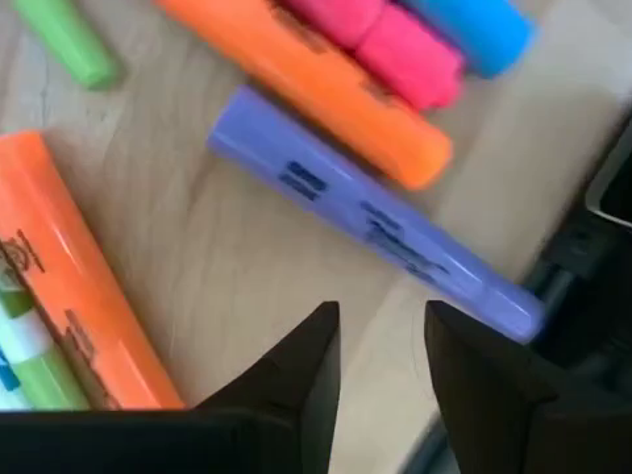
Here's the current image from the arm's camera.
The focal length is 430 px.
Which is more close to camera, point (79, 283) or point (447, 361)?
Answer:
Point (447, 361)
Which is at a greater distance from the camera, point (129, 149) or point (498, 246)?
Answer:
Point (498, 246)
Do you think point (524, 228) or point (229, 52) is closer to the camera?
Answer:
Point (229, 52)
